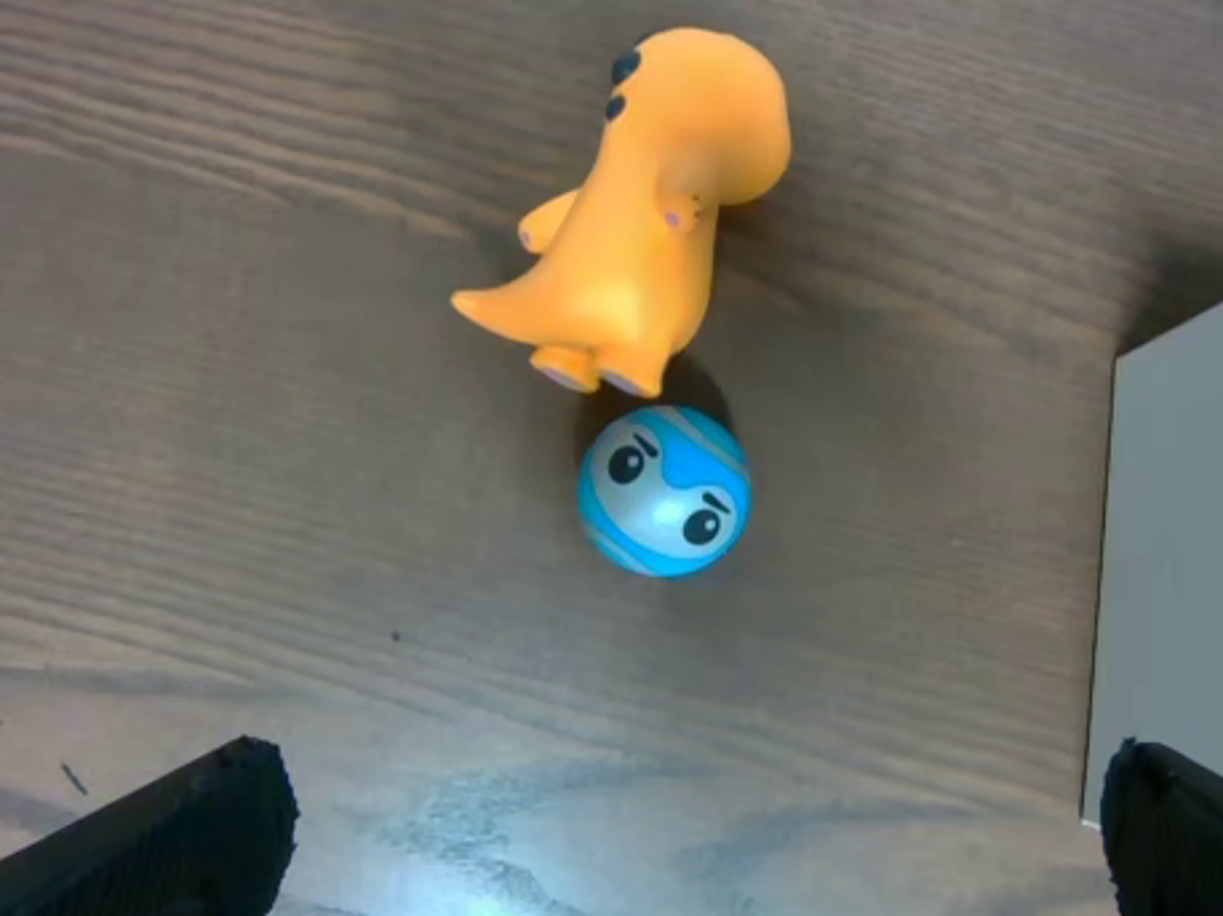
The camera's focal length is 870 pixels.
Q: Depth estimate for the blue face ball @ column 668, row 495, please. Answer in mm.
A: ~271mm.
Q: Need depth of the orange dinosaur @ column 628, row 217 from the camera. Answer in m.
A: ~0.284m.
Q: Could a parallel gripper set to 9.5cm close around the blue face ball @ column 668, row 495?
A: Yes.
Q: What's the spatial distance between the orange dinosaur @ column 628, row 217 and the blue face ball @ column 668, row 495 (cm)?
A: ~9.3cm.
